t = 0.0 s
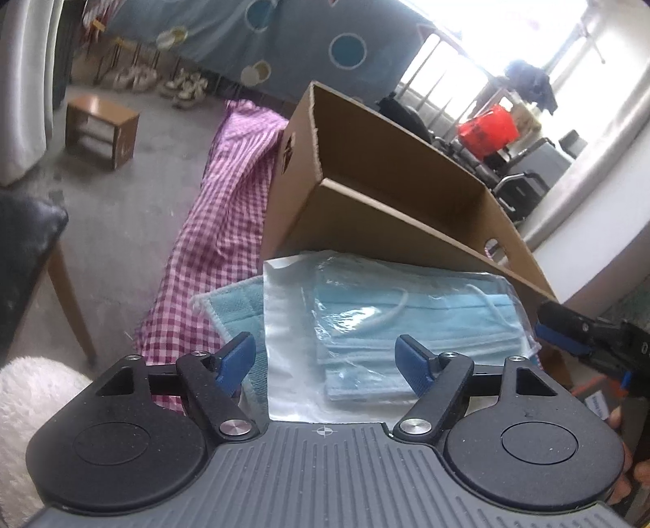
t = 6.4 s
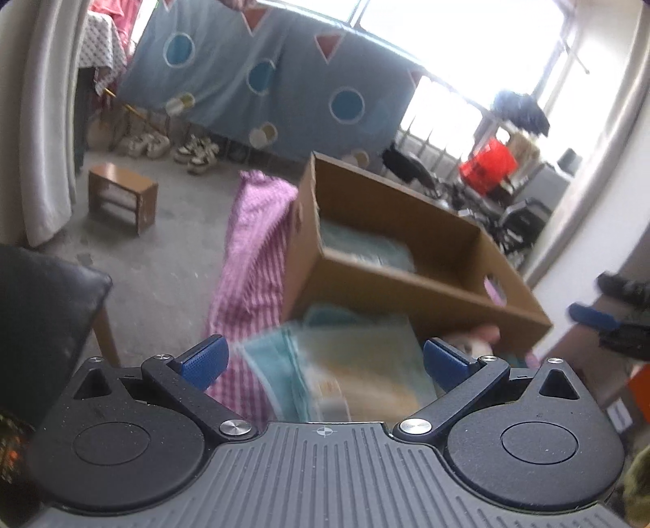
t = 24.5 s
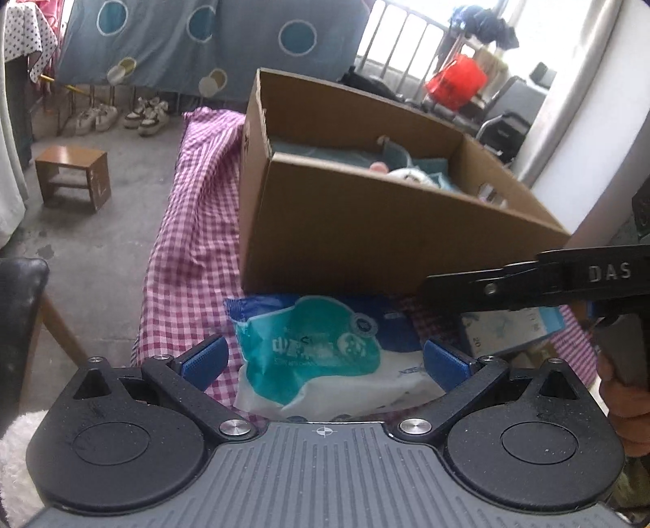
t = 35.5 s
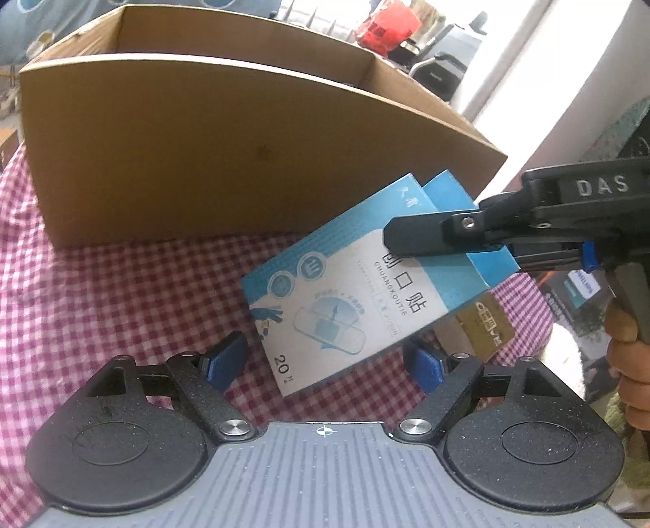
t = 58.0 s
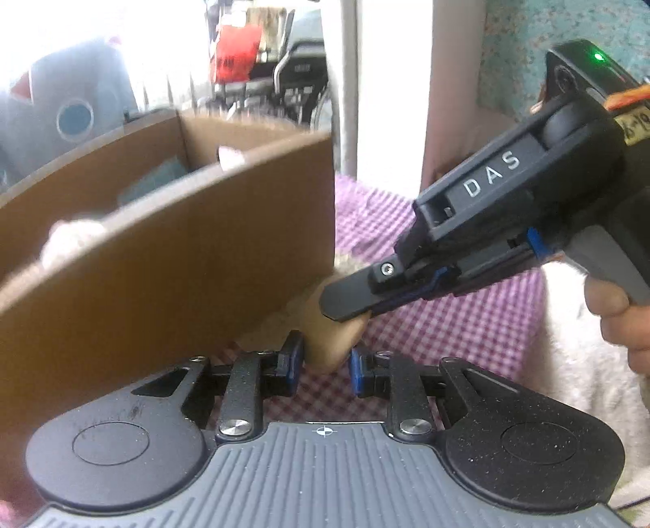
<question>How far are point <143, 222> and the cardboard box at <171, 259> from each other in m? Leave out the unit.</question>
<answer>0.026</answer>
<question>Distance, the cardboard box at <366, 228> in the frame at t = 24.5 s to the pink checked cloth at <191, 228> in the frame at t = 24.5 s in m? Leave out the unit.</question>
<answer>0.136</answer>
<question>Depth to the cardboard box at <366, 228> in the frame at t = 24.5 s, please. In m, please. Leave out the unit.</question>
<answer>0.193</answer>
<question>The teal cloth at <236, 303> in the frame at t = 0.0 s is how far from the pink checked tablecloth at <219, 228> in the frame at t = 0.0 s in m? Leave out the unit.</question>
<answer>0.088</answer>
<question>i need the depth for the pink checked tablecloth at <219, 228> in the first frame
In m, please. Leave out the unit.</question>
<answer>0.241</answer>
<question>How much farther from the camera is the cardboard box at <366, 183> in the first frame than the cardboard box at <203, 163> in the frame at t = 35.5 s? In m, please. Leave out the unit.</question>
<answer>0.329</answer>
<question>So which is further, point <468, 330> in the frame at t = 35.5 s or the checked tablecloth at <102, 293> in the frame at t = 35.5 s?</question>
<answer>point <468, 330> in the frame at t = 35.5 s</answer>
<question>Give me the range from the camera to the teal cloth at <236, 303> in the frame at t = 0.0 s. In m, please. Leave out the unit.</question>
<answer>0.181</answer>
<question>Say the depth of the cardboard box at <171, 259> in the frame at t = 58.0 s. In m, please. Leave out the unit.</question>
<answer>0.137</answer>
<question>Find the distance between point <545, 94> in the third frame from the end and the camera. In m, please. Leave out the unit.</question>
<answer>1.088</answer>
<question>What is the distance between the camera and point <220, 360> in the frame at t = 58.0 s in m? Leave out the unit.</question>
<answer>0.188</answer>
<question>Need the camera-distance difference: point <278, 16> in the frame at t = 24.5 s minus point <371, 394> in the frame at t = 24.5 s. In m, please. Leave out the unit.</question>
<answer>0.965</answer>
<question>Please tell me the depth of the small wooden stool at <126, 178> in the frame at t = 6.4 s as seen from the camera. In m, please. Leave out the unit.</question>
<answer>0.853</answer>
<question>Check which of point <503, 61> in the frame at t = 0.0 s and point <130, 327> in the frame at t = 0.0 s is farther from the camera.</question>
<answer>point <503, 61> in the frame at t = 0.0 s</answer>
